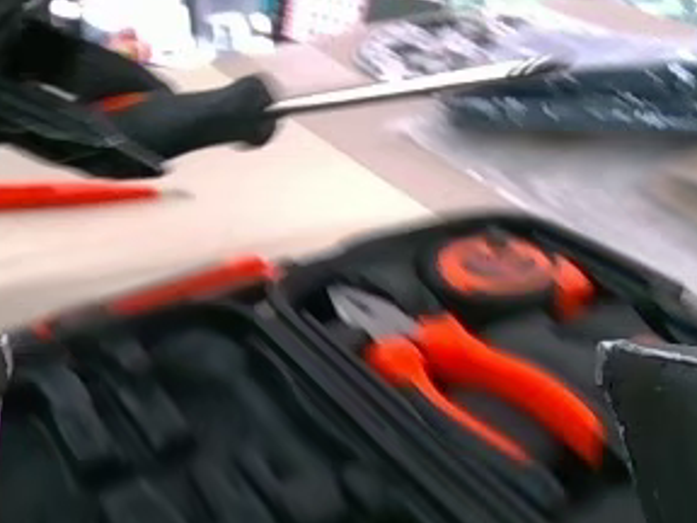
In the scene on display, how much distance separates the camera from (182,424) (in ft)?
1.097

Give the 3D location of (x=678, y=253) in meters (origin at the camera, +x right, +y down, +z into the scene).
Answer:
(0.158, -0.003, 0.481)

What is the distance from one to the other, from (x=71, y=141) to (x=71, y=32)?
0.045 metres

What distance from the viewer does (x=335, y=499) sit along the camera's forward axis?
0.291m

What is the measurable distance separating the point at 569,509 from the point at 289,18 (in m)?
1.089

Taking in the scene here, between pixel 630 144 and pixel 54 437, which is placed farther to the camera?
pixel 630 144

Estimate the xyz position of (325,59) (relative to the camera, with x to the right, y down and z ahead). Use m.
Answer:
(-0.020, -0.162, 0.787)

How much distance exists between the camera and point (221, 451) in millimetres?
319

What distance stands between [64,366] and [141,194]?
0.215m

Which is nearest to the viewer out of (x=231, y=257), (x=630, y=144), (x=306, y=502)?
(x=306, y=502)

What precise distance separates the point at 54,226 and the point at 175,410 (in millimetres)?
218

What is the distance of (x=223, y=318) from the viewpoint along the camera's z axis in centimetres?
38.2

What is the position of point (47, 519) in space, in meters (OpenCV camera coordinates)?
(-0.098, 0.084, 0.298)

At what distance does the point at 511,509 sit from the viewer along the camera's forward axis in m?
0.283

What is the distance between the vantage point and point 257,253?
487 mm

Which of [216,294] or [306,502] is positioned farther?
[216,294]

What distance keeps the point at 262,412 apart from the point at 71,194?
0.875ft

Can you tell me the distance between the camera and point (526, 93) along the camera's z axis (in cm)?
60.7

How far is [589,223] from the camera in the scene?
0.510 metres

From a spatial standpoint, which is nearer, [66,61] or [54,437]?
[54,437]

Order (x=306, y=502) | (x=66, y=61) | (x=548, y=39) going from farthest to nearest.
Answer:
(x=548, y=39) → (x=66, y=61) → (x=306, y=502)

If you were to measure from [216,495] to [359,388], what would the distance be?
67 millimetres

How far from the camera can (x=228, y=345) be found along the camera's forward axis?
369 millimetres
